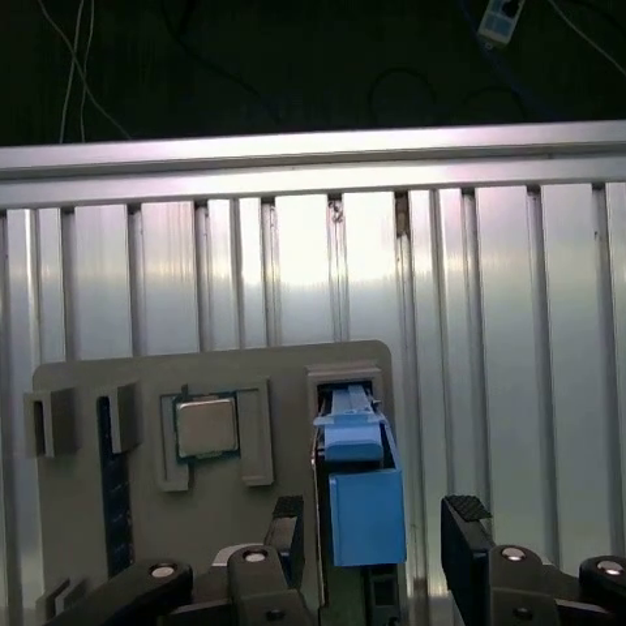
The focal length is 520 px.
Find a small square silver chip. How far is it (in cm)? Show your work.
Position in the image: (205, 427)
Edge pixels: (204, 396), (208, 457)
Apparent size = √((208 − 204)² + (457 − 396)²) = 61 px
Physical size ≈ 3.4 cm
Distance from the camera = focal length × physical size / apparent size = 520 × 3.4 / 61 = 29.0 cm
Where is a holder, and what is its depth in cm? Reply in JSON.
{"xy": [268, 373], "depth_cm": 29.7}
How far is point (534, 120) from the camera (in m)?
1.154
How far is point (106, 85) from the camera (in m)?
1.145
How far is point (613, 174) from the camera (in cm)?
31.1
